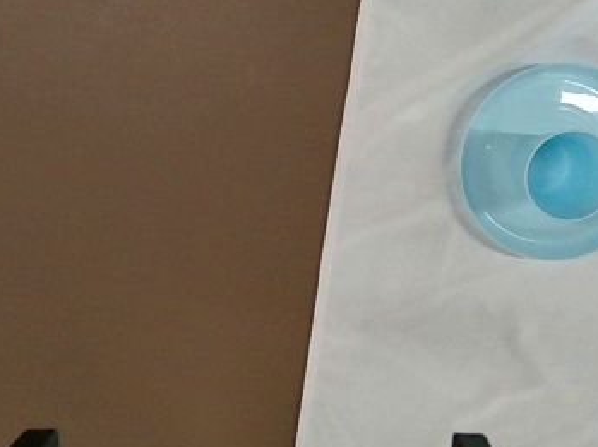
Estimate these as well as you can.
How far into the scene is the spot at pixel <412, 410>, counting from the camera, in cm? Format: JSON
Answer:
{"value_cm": 68.2}
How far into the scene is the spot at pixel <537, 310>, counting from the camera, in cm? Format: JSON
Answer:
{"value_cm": 65.7}
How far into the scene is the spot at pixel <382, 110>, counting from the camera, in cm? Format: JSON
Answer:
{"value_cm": 62.5}
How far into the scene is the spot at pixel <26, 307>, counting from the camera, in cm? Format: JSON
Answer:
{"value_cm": 67.2}
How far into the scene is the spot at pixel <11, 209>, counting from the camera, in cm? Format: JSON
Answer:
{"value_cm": 65.3}
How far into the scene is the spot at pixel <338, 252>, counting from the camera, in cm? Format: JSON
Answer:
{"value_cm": 65.2}
